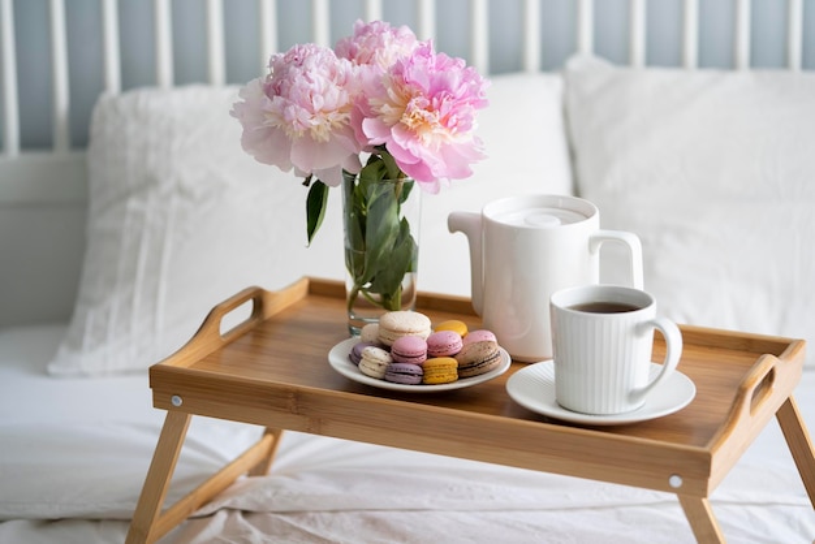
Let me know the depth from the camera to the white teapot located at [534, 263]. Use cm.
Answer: Around 171 cm.
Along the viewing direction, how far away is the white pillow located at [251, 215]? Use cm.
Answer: Around 231 cm.
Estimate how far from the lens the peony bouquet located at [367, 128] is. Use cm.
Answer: Around 167 cm.
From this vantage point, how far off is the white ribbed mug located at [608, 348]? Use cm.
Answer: Around 156 cm.
